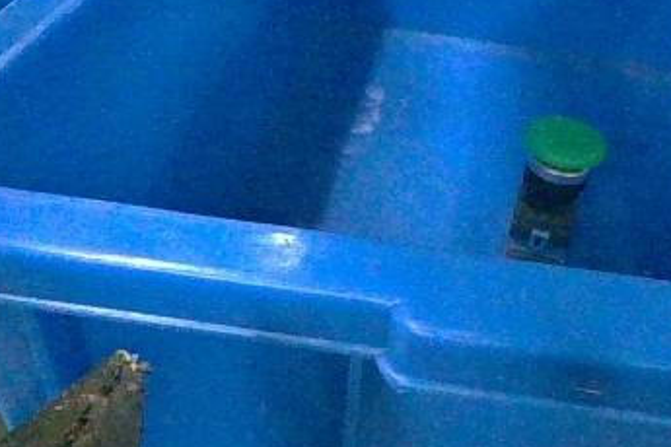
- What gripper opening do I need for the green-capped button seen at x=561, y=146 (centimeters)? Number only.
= 3.8
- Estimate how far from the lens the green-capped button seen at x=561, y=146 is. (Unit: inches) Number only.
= 14.1
